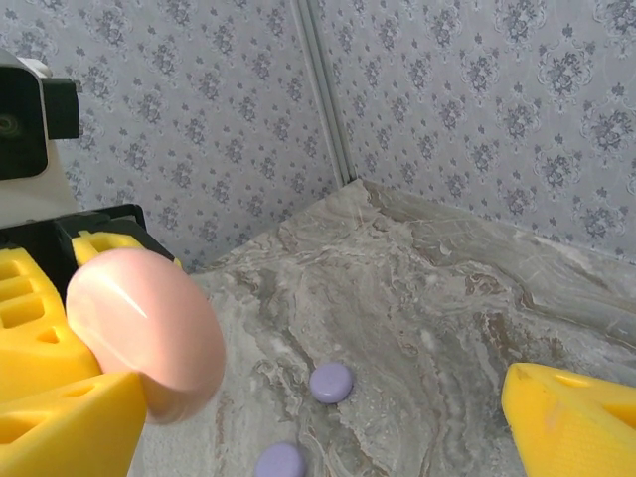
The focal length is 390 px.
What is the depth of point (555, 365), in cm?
40.4
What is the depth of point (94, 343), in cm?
9.7
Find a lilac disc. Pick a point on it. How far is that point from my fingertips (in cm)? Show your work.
Where the fingertips would meet: at (324, 385), depth ~ 9.4 cm
Lilac disc: at (332, 378), depth ~ 44.2 cm
Ahead = object depth - fingertip depth = 44.2 - 9.4 = 34.8 cm
Right of the fingertips ~ 1.3 cm
Down from the fingertips ~ 12.4 cm
Straight-line distance = sqrt(ahead**2 + right**2 + down**2) = sqrt(34.8**2 + 1.3**2 + 12.4**2) = 37.0 cm
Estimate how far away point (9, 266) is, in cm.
11.4
